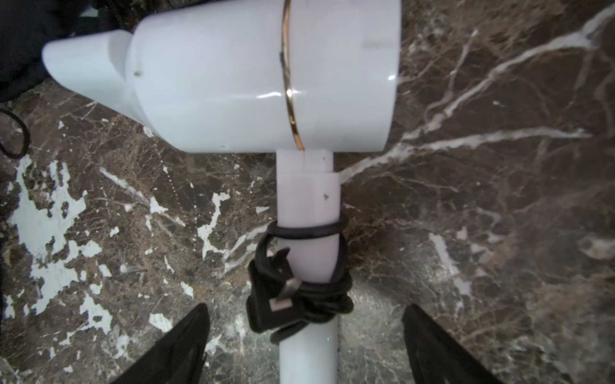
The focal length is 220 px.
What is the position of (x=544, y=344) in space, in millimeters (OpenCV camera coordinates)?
(134, 80, 121)

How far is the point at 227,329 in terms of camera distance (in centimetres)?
16.4

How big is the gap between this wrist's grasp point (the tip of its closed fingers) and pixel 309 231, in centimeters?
3.4

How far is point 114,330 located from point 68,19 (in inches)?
9.22

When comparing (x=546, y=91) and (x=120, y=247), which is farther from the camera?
(x=120, y=247)

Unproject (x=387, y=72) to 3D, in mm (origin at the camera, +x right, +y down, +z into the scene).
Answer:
(28, -38, 73)

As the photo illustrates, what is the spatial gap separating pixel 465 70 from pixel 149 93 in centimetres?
16.5

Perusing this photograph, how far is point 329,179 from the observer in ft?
0.341

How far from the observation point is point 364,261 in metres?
0.140

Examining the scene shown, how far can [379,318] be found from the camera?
5.47 inches

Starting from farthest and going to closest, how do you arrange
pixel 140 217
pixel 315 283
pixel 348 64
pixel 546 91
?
pixel 140 217 > pixel 546 91 > pixel 315 283 > pixel 348 64

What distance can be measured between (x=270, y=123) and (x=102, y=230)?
0.642 ft

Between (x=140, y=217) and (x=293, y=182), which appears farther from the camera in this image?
(x=140, y=217)

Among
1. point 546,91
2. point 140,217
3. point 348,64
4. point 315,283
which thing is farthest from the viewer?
point 140,217

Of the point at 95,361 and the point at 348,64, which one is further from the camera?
the point at 95,361

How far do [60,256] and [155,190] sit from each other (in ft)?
0.401

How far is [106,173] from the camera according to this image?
18.3 cm

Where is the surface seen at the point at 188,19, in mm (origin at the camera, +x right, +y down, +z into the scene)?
(-48, -67, 89)

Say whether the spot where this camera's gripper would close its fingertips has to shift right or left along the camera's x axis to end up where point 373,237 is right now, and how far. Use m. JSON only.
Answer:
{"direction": "right", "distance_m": 0.043}

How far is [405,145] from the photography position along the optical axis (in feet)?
0.434

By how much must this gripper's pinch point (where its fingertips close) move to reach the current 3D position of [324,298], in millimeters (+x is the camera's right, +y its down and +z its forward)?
(8, -6, 2)

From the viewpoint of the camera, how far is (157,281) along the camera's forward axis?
6.92 inches

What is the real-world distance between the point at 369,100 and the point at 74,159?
254 mm

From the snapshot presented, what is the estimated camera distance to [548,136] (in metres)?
0.117

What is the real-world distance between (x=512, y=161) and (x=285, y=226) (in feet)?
0.430

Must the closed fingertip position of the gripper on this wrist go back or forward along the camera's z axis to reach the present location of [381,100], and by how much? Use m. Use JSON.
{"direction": "back", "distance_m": 0.018}

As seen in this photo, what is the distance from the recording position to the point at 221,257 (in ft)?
0.532
